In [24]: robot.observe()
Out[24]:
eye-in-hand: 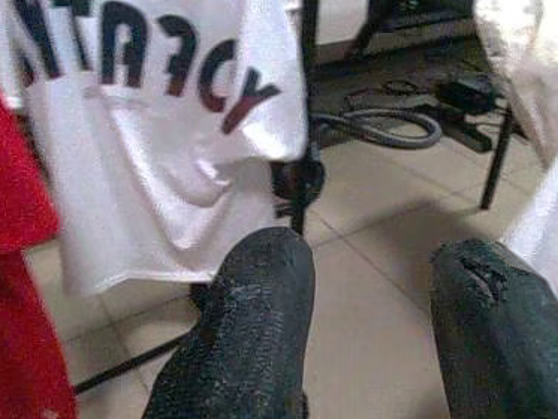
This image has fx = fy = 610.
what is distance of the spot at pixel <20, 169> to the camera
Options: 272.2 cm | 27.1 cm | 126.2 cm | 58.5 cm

58.5 cm

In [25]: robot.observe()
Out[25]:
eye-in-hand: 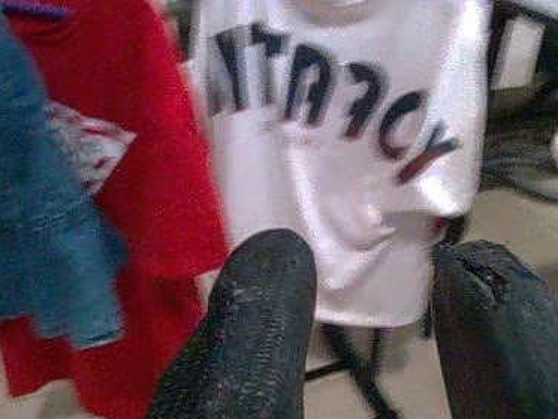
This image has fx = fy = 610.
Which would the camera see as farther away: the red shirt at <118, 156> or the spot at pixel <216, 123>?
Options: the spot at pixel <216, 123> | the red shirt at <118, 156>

the spot at pixel <216, 123>

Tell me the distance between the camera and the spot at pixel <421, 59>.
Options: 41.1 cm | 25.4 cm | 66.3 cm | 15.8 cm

66.3 cm

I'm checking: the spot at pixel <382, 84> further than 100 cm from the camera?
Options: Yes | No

No

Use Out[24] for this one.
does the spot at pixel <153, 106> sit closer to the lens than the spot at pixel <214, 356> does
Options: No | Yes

No

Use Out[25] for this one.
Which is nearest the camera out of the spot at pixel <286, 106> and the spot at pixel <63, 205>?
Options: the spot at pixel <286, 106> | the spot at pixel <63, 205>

the spot at pixel <63, 205>

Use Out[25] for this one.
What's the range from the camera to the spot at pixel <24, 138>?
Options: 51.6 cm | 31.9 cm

51.6 cm

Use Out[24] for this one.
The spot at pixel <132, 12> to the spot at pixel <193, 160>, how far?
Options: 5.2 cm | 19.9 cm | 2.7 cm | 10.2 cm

19.9 cm

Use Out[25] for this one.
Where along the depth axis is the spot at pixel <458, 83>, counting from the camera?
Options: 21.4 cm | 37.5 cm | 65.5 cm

65.5 cm

